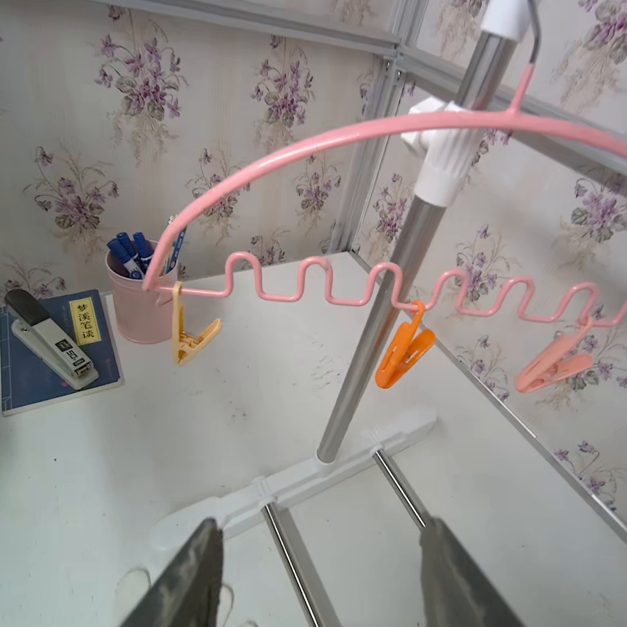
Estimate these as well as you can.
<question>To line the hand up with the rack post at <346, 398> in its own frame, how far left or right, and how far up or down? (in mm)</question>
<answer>Right: 28 mm / down: 137 mm.</answer>
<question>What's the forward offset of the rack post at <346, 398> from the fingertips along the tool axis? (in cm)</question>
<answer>23.8 cm.</answer>
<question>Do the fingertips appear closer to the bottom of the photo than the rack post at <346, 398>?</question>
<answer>Yes.</answer>
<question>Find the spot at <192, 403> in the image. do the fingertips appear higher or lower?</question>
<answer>Lower.</answer>
